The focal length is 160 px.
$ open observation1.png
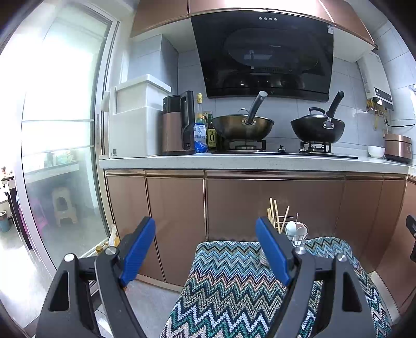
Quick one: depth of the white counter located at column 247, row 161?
526 millimeters

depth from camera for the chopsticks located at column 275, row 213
472 millimeters

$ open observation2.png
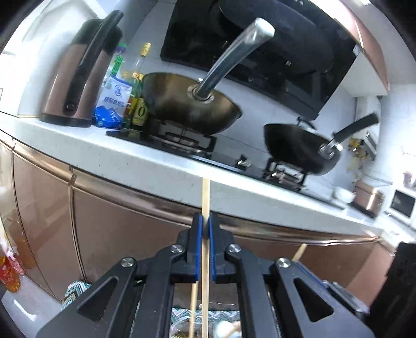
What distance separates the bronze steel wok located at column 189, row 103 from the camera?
350 millimeters

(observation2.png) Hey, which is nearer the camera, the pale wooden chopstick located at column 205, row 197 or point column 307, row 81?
the pale wooden chopstick located at column 205, row 197

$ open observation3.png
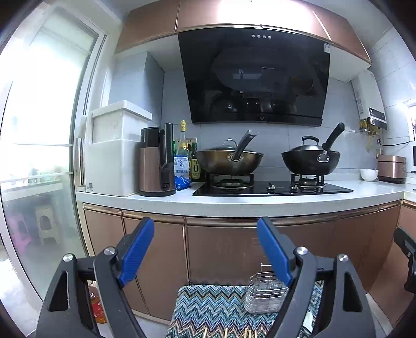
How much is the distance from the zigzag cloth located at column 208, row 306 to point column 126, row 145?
638 millimeters

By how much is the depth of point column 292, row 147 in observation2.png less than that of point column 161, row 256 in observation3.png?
99 millimeters

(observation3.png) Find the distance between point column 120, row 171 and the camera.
527 millimeters

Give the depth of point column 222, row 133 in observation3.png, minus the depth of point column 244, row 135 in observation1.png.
293 millimeters

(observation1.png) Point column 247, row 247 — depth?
544 millimeters

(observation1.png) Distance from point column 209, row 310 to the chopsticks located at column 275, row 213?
351 millimeters

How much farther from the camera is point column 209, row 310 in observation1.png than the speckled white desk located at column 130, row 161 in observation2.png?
103 millimeters

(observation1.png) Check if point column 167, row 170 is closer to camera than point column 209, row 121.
yes

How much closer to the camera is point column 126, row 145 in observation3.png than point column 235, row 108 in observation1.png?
498 millimeters

